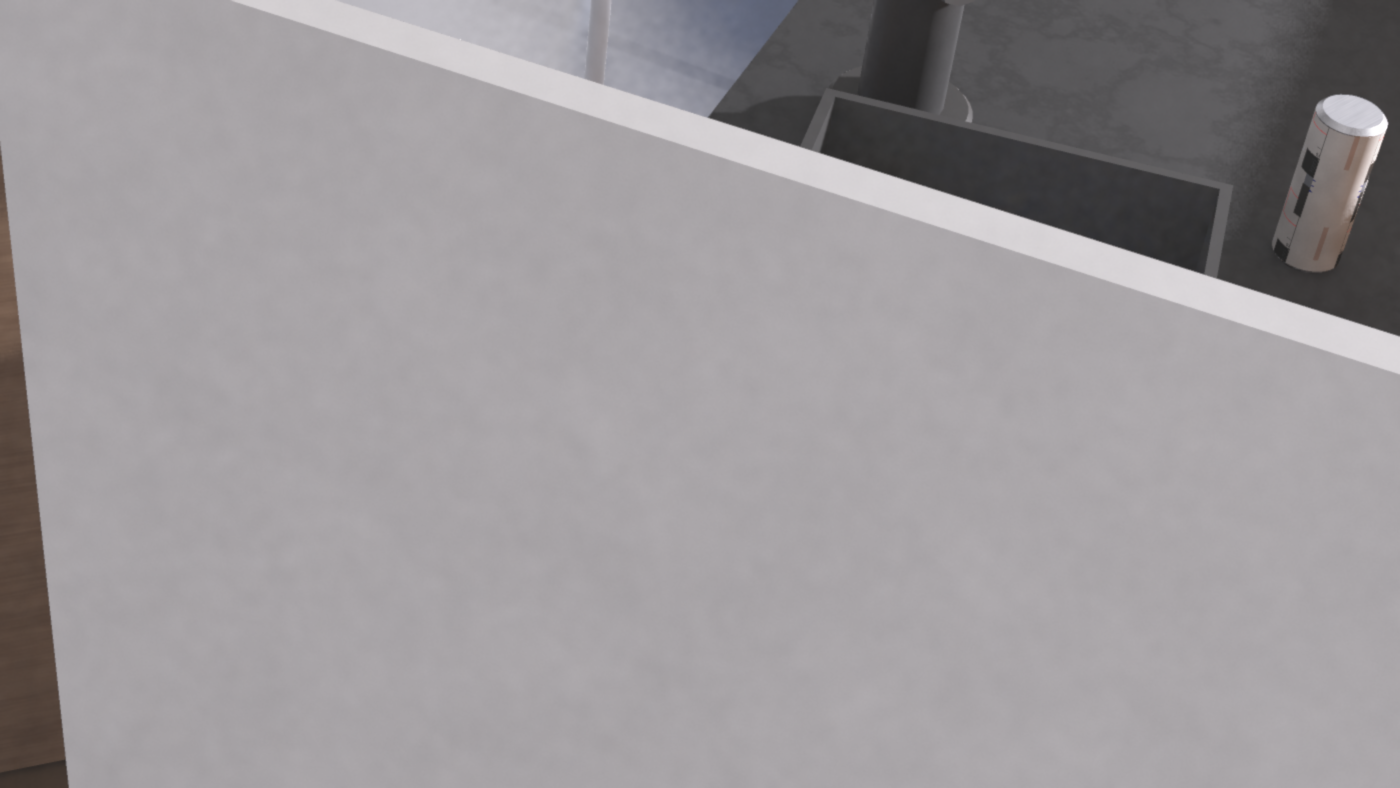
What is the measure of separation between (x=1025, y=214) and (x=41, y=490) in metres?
0.870

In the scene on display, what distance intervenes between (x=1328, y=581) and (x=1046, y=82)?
1213mm

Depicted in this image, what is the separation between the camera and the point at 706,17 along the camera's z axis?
352.5 centimetres

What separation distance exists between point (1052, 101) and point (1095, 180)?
0.925 ft

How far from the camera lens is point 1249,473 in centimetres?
79.7

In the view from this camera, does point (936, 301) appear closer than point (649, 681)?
Yes

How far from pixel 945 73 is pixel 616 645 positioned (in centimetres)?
95.2

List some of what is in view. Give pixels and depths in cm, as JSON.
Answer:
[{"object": "can", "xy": [1328, 183], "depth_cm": 174.8}]

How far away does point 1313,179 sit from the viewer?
175.4 centimetres

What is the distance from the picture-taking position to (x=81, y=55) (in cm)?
89.3

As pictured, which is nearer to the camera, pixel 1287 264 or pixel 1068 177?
pixel 1068 177

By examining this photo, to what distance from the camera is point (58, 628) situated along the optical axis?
1.116 m

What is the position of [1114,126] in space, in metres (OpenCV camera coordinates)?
(0.342, -0.221, 1.935)

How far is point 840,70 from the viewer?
1957mm

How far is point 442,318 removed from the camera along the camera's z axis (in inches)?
35.44

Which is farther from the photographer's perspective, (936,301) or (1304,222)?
(1304,222)

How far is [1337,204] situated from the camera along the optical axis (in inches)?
69.21

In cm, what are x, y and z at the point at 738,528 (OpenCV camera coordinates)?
(1.5, 5.2, 90.5)
